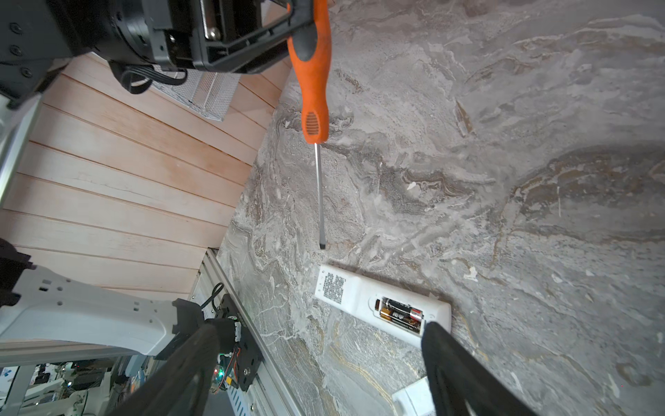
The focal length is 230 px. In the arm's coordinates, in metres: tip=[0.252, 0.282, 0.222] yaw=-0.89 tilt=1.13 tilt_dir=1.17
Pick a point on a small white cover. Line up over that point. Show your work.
Small white cover: at (409, 396)
Where the gripper would land: (462, 328)
Offset right in the picture: about -0.065 m
Offset up in the picture: about -0.059 m
Picture right, in the arm's axes = (cos(yaw), sin(yaw)) = (cos(-0.89), sin(-0.89)) = (0.629, -0.777)
Picture up, in the arm's axes = (-sin(yaw), cos(yaw)) = (0.777, 0.629)
Move = offset right * picture right + offset up * picture up = -0.065 * (0.629, -0.777) + (-0.059) * (0.777, 0.629) = (-0.087, 0.013) m
New position = tip + move = (0.252, 0.282) + (-0.087, 0.013) = (0.165, 0.295) m
Length of the move = sqrt((-0.087)^2 + 0.013^2) = 0.088 m
Lined up to begin with (within 0.02 m)? 0.088 >= 0.02, so no
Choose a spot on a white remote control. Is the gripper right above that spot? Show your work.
White remote control: at (354, 293)
Where the gripper would land: (462, 328)
Offset right in the picture: about -0.111 m
Offset up in the picture: about 0.039 m
Picture right, in the arm's axes = (cos(yaw), sin(yaw)) = (cos(-0.89), sin(-0.89)) = (0.629, -0.777)
Picture up, in the arm's axes = (-sin(yaw), cos(yaw)) = (0.777, 0.629)
Move = offset right * picture right + offset up * picture up = -0.111 * (0.629, -0.777) + 0.039 * (0.777, 0.629) = (-0.040, 0.111) m
New position = tip + move = (0.252, 0.282) + (-0.040, 0.111) = (0.212, 0.393) m
Length of the move = sqrt((-0.040)^2 + 0.111^2) = 0.118 m
Lined up (within 0.02 m)? 0.118 >= 0.02, so no
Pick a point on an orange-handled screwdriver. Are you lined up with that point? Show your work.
Orange-handled screwdriver: at (312, 90)
Where the gripper would land: (462, 328)
Offset right in the picture: about -0.010 m
Offset up in the picture: about 0.150 m
Picture right, in the arm's axes = (cos(yaw), sin(yaw)) = (cos(-0.89), sin(-0.89)) = (0.629, -0.777)
Picture up, in the arm's axes = (-sin(yaw), cos(yaw)) = (0.777, 0.629)
Move = offset right * picture right + offset up * picture up = -0.010 * (0.629, -0.777) + 0.150 * (0.777, 0.629) = (0.110, 0.102) m
New position = tip + move = (0.252, 0.282) + (0.110, 0.102) = (0.362, 0.384) m
Length of the move = sqrt(0.110^2 + 0.102^2) = 0.150 m
Lined up (within 0.02 m)? 0.150 >= 0.02, so no
